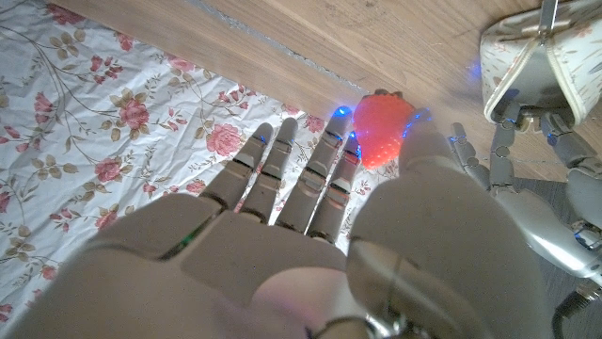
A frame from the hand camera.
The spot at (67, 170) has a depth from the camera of 17.2 inches.
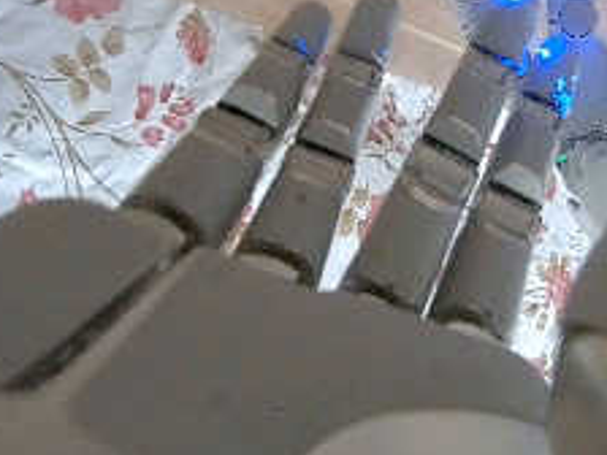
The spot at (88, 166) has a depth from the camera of 21.2 inches.
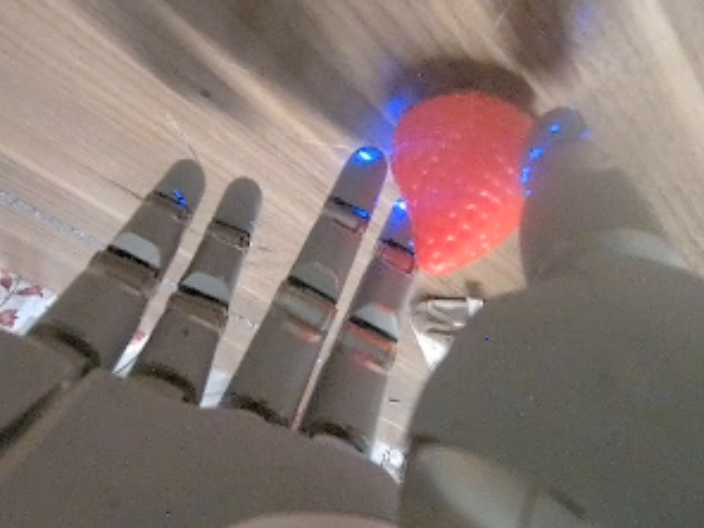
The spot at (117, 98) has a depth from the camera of 7.9 inches.
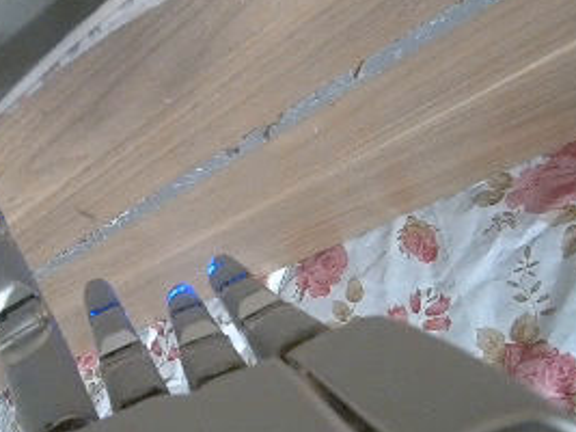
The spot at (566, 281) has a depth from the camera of 18.6 inches.
